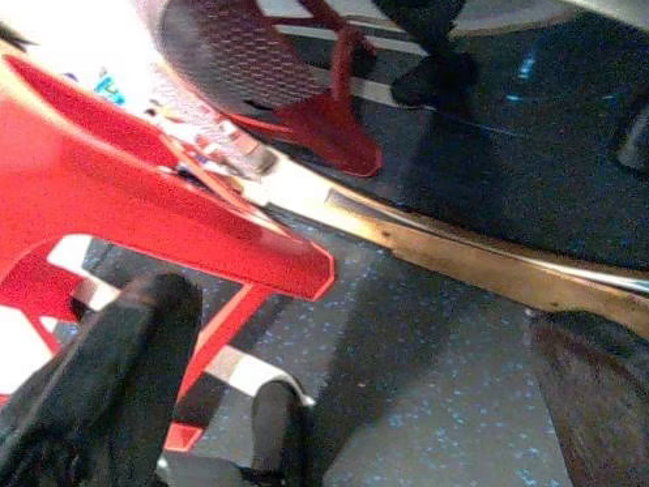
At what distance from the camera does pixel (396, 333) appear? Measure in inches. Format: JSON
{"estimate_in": 26.3}

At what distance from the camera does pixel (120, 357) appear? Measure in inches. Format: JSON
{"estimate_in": 2.6}

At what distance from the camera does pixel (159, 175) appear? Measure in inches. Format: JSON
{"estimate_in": 16.1}

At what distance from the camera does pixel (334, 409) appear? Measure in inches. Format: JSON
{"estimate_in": 26.1}

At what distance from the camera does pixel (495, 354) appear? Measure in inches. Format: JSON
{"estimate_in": 24.7}

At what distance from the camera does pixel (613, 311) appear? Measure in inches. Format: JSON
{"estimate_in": 25.9}

